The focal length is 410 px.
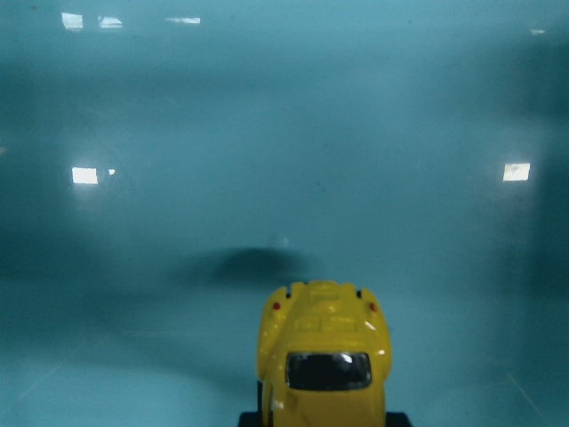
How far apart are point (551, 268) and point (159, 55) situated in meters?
0.190

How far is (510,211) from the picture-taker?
0.173m

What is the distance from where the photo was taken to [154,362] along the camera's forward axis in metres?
0.198

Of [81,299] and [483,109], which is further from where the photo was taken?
[81,299]

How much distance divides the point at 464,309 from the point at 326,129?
0.100 meters

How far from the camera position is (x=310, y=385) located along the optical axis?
117 mm

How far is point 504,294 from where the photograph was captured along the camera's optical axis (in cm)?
17.9

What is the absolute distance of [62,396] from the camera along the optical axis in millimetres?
205

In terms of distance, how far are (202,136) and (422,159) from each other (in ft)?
0.311

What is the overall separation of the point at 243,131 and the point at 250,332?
0.301ft

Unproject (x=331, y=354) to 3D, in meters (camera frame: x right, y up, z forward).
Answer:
(0.013, -0.041, 0.118)

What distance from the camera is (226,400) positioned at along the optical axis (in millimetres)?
198

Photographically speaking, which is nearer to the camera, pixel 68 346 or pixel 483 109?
pixel 483 109

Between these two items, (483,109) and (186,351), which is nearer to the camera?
(483,109)

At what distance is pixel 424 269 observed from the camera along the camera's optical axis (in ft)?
0.591

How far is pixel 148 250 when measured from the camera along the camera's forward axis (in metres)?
0.189

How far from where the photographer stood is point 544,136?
6.59 inches

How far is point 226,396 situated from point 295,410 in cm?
9.3

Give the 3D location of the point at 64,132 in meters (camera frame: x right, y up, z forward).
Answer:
(-0.099, 0.036, 0.183)

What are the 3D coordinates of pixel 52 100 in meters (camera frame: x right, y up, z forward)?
(-0.103, 0.049, 0.182)

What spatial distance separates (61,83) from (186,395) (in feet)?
0.509
